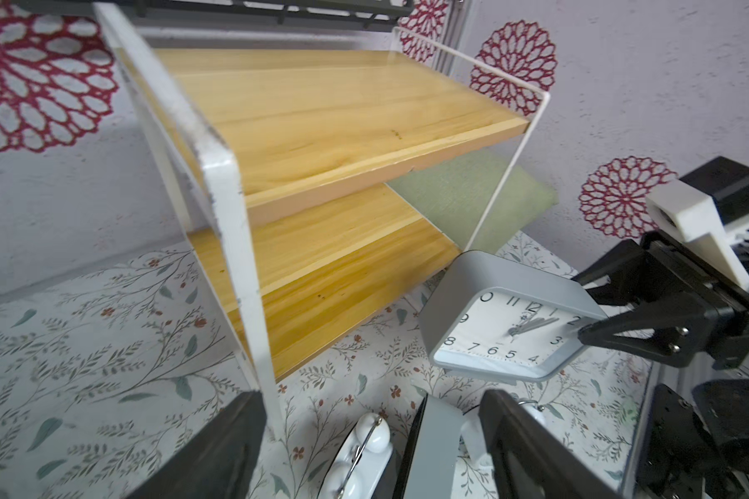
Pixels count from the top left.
the grey clock lateral displacement from the fingertips (centimetres) = right 10.3
end effector approach distance the grey clock (centimetres) = 12.0
